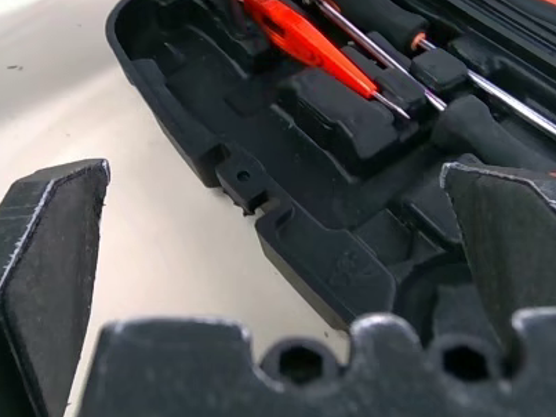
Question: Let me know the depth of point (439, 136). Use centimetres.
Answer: 22.2 centimetres

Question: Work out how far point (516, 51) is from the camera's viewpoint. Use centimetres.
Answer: 23.6 centimetres

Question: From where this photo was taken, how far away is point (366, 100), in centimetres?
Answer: 22.3 centimetres

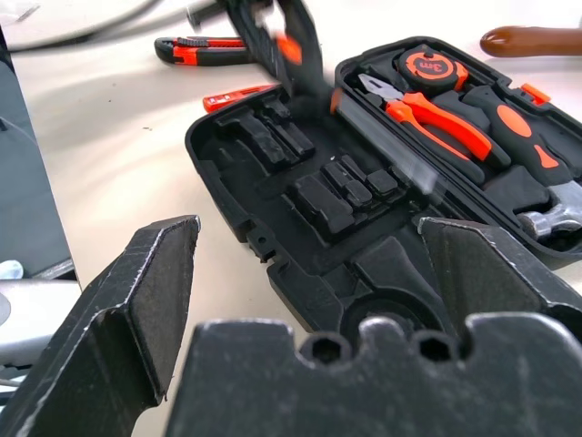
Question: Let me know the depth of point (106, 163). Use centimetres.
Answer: 28.8 centimetres

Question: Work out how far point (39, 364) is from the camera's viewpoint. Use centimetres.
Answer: 5.2 centimetres

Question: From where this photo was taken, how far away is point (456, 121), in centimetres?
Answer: 29.5 centimetres

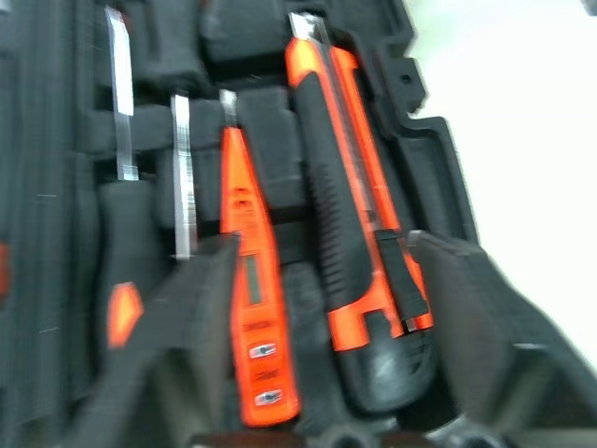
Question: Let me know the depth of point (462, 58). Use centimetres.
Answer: 17.5 centimetres

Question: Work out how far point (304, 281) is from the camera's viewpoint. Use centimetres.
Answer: 12.7 centimetres

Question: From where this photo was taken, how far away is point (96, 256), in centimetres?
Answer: 12.8 centimetres

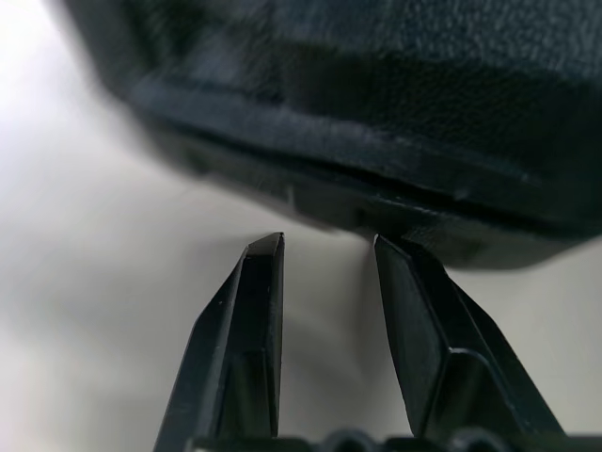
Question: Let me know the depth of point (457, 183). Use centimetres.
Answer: 6.6 centimetres

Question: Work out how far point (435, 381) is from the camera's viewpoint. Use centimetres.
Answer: 6.4 centimetres

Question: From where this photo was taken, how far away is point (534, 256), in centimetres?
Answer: 7.9 centimetres

